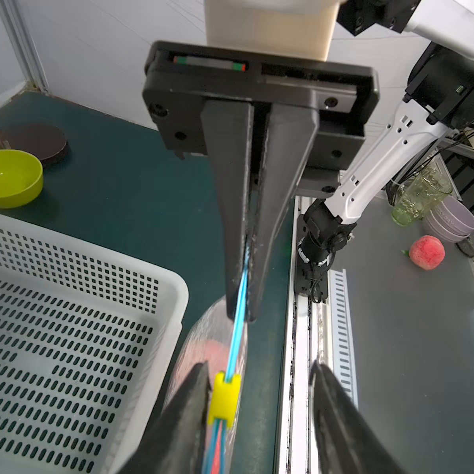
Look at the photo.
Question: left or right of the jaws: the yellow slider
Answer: left

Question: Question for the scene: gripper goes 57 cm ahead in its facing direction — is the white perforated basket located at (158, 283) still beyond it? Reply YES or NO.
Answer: NO

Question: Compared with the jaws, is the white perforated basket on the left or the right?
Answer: left

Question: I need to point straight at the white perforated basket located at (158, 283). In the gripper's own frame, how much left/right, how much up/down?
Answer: left 15.0 cm, down 14.9 cm

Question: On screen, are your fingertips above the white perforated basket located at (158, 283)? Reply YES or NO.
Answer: NO

